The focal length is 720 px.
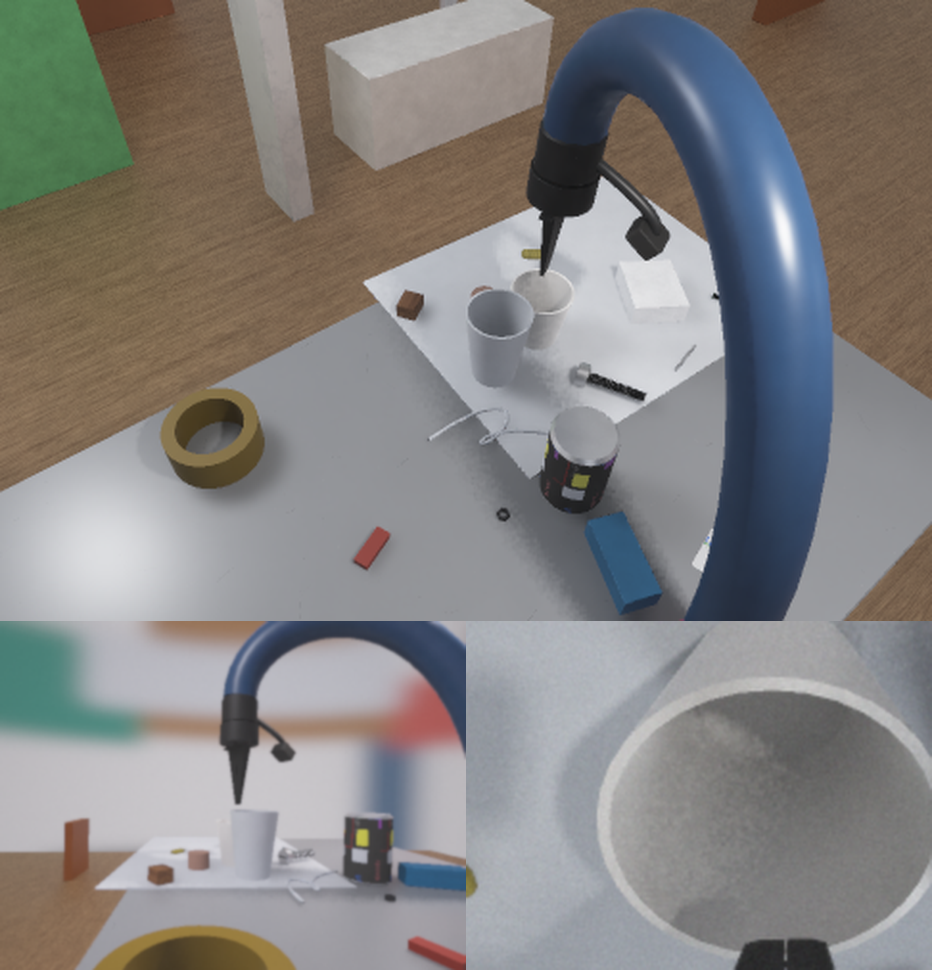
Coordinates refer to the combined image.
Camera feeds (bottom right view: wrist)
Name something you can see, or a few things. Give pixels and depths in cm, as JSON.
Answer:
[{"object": "cup", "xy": [773, 793], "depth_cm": 23.5}]

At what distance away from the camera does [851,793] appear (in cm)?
21.6

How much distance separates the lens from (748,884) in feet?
0.677

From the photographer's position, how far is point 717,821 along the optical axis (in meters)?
0.220

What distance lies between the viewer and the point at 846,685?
0.148 m
